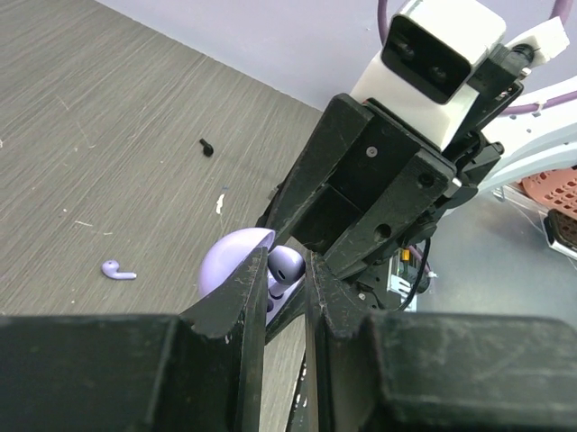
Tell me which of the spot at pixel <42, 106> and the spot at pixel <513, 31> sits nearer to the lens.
spot at pixel <42, 106>
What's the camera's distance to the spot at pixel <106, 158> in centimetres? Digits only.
42.2
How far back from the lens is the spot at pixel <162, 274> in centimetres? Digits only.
36.7
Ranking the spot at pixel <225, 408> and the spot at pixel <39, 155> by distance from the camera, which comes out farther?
spot at pixel <39, 155>
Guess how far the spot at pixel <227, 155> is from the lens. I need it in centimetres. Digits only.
49.3
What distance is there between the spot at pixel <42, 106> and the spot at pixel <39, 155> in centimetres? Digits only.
8.0
